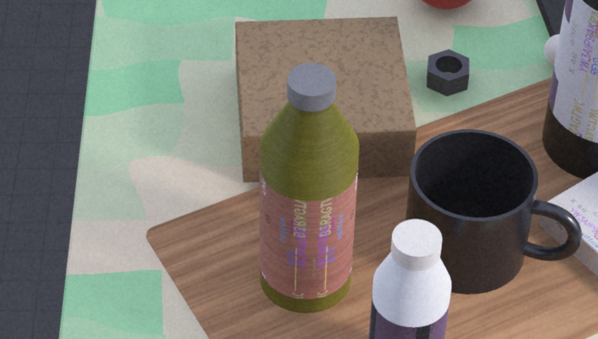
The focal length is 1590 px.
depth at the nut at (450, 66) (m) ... 1.253
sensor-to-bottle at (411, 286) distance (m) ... 0.956
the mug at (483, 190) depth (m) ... 1.140
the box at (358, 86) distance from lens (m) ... 1.171
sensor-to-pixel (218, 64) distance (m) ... 1.259
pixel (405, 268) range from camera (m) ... 0.950
